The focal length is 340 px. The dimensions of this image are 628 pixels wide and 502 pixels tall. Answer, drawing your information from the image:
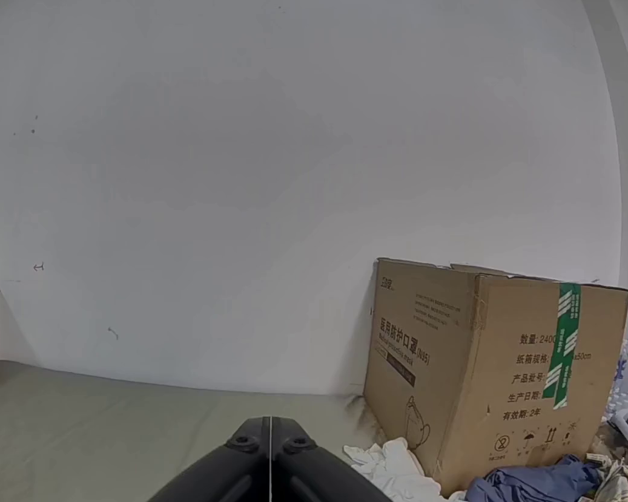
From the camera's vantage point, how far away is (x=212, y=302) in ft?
3.69

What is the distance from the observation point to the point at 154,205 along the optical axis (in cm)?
109.1

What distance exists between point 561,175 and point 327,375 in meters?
1.38

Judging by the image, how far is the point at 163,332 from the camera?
1098 mm

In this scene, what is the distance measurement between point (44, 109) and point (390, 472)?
1671 mm

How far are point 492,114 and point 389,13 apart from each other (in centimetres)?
59.0

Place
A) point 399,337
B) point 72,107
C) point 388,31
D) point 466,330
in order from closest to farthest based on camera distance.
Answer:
1. point 466,330
2. point 399,337
3. point 72,107
4. point 388,31

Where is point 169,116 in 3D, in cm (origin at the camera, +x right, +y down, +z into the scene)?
(-49.8, -48.9, 109.4)

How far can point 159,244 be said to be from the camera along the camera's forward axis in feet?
3.59

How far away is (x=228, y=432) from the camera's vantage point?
2.679 feet

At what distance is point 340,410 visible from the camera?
3.408 feet

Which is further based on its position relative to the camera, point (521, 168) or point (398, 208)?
point (521, 168)

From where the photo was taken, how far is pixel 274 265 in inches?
45.43

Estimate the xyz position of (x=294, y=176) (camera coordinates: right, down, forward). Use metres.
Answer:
(-0.065, -0.254, 1.160)

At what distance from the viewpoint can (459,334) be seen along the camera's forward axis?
63.1 cm

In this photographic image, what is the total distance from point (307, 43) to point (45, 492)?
5.073 feet

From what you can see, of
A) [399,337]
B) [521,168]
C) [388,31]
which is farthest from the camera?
[521,168]

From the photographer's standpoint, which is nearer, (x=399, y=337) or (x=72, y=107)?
(x=399, y=337)

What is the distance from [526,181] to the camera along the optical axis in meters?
1.30

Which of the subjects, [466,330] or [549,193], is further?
[549,193]

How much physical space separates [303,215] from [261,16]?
2.653 feet

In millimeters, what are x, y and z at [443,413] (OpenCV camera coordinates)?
(278, 330, 635)

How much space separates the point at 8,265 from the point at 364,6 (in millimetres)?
1776
